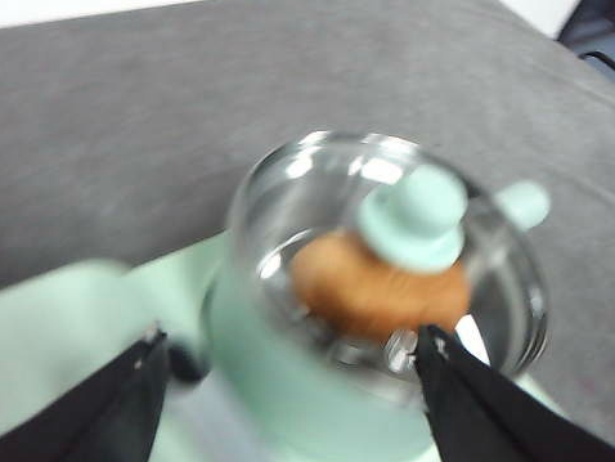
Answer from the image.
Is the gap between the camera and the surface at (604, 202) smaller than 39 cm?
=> no
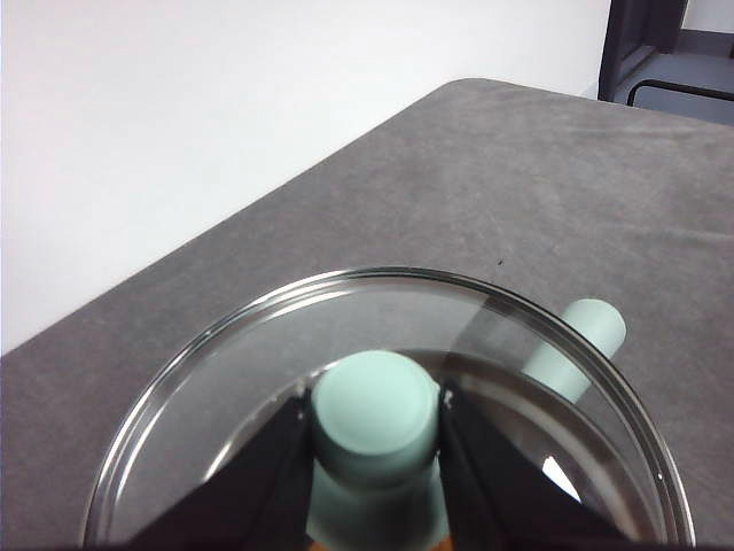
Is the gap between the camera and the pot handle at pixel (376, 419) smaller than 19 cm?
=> yes
